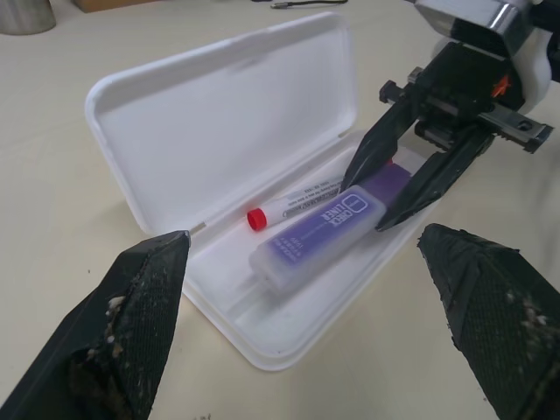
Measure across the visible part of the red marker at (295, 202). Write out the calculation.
True size ≈ 1.4 cm
Edge pixels: (291, 193), (299, 212)
Size in the image = √((299 − 291)² + (212 − 193)²) = 21 px
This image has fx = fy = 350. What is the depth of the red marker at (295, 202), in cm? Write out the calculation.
Distance = focal length × true size ÷ size in the image = 350 × 1.4 ÷ 21 = 23.3 cm
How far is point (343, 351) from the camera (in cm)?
17.3
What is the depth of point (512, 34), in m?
0.14
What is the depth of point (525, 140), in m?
0.17
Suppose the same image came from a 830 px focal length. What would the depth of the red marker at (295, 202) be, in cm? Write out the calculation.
Distance = focal length × true size ÷ size in the image = 830 × 1.4 ÷ 21 = 55.3 cm
